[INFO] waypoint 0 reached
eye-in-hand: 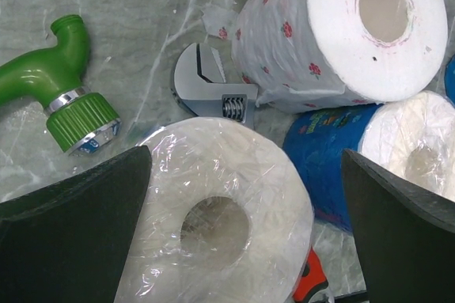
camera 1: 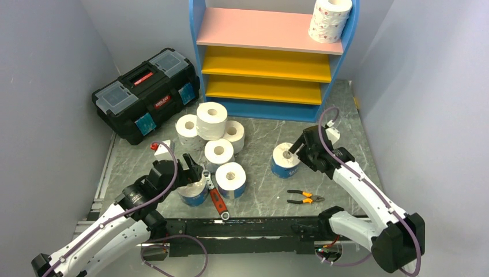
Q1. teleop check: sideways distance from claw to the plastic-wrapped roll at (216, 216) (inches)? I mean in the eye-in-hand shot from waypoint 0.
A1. left: 0.5 inches

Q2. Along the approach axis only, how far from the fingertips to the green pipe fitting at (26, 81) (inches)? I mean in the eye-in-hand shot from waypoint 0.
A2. ~2.3 inches

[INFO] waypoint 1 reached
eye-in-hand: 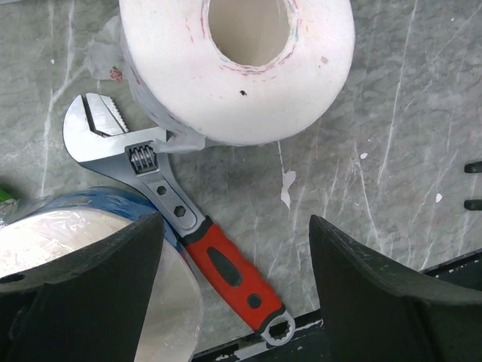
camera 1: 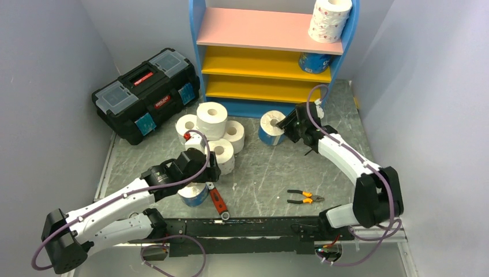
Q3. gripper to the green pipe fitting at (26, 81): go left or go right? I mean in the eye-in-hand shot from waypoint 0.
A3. left

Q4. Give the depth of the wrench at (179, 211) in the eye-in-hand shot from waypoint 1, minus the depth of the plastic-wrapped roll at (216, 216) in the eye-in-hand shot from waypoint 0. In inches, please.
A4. 3.5 inches

